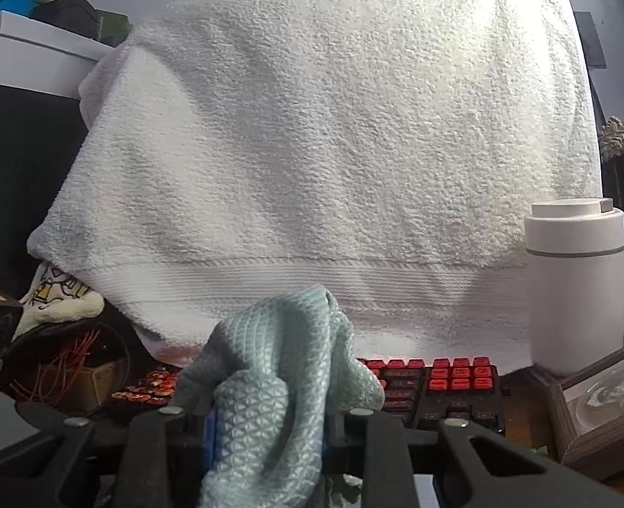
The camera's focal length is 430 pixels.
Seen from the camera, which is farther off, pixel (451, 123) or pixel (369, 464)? The more distant is pixel (451, 123).
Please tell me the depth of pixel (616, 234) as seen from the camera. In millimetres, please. The camera is 267 mm from pixel (616, 234).
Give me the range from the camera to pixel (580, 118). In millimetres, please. The depth is 346 mm.
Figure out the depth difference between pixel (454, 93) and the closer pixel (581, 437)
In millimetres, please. By about 182 mm.
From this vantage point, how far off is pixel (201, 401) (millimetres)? It's roughly 108 mm from the lens.
